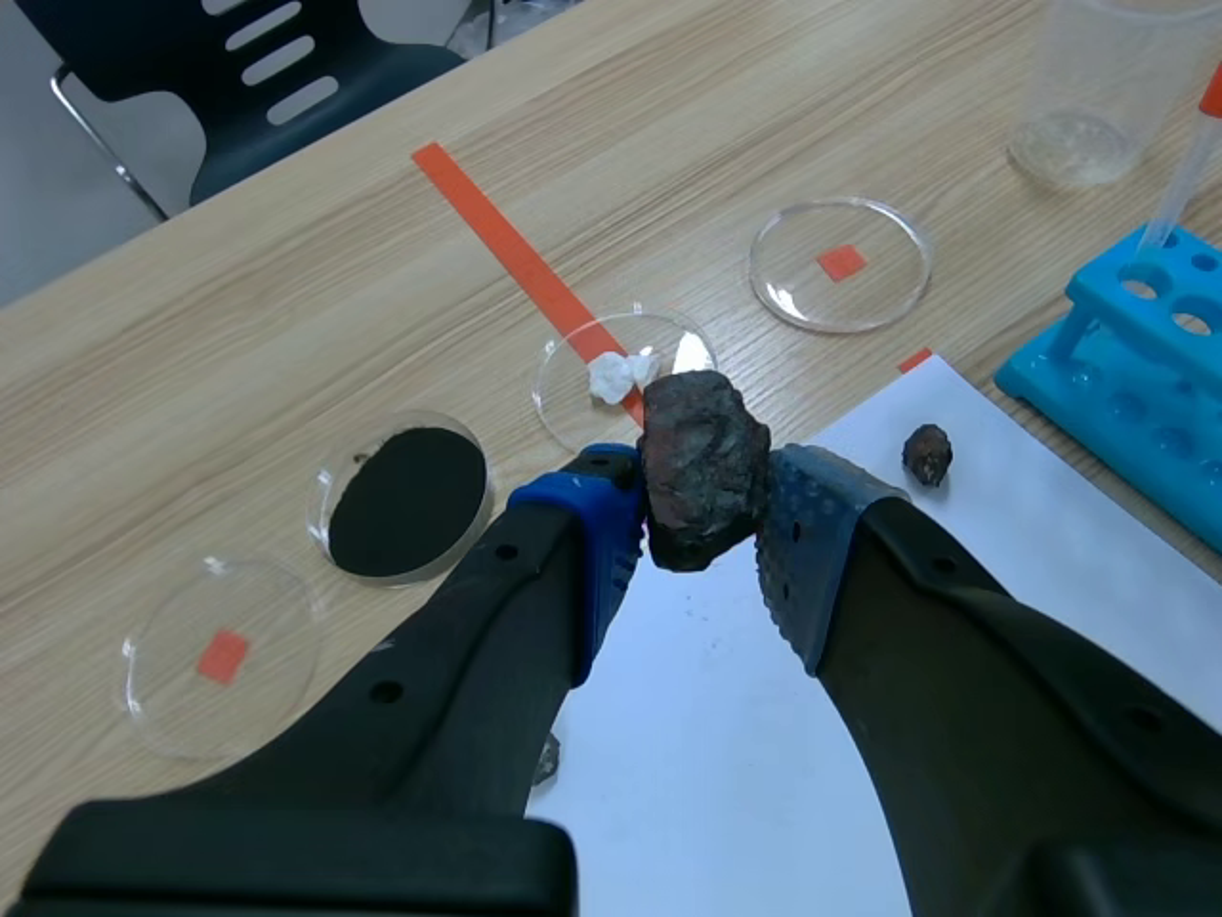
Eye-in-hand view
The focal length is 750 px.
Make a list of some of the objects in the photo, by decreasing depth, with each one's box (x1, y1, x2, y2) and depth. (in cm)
1. black chair: [17, 0, 464, 220], 77.2 cm
2. orange tape strip: [412, 143, 643, 426], 41.4 cm
3. orange tape strip: [815, 245, 867, 283], 37.8 cm
4. clear petri dish: [748, 197, 932, 332], 37.7 cm
5. clear petri dish: [531, 309, 718, 453], 35.9 cm
6. white crumpled piece: [626, 353, 661, 390], 34.8 cm
7. white crumpled piece: [588, 352, 636, 405], 34.7 cm
8. clear petri dish: [307, 411, 493, 586], 34.2 cm
9. clear plastic cup: [1008, 0, 1222, 187], 33.0 cm
10. orange tape strip: [197, 629, 250, 686], 32.0 cm
11. clear petri dish: [122, 556, 321, 758], 32.0 cm
12. blue test tube rack: [995, 227, 1222, 550], 30.2 cm
13. white paper sheet: [529, 357, 1222, 917], 27.4 cm

